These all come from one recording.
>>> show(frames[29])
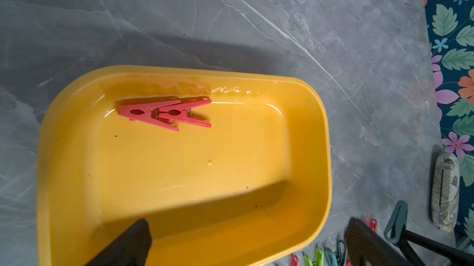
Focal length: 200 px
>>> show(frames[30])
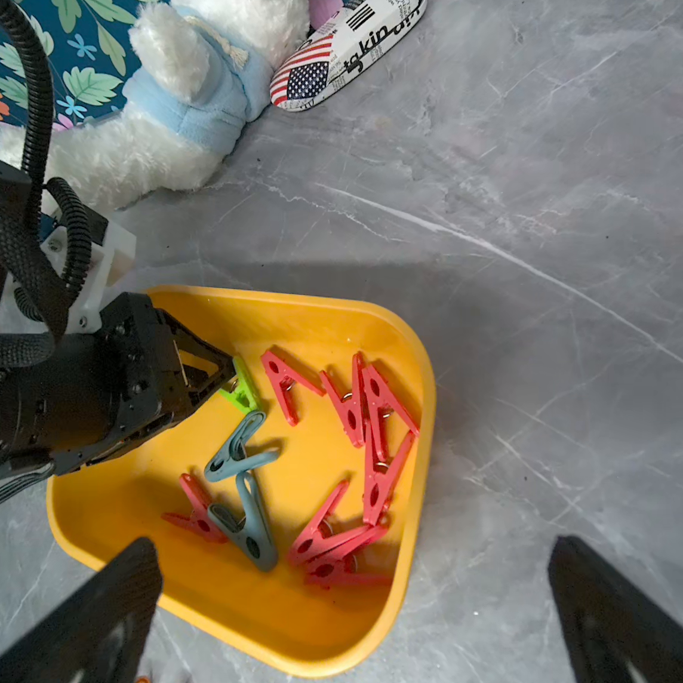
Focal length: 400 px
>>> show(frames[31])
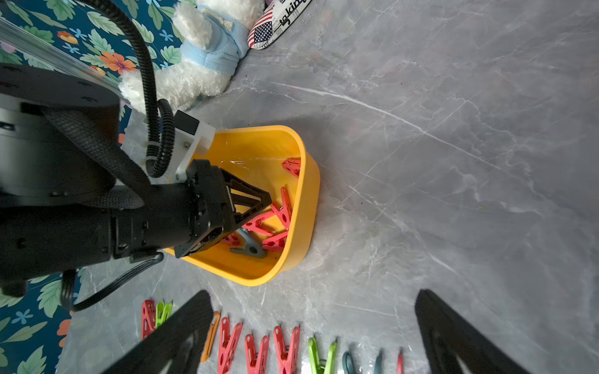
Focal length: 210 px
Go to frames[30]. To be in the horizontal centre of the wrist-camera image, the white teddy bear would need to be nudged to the right.
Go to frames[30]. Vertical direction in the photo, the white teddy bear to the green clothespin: down.
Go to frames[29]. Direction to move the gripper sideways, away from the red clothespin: right.
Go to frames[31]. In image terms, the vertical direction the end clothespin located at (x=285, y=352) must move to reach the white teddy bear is up.
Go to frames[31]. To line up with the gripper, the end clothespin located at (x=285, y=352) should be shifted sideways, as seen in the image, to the right.
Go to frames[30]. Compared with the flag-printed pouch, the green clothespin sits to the left in the photo.
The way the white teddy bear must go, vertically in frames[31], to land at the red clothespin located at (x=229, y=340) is down.
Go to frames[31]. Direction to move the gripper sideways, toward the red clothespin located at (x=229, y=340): left.
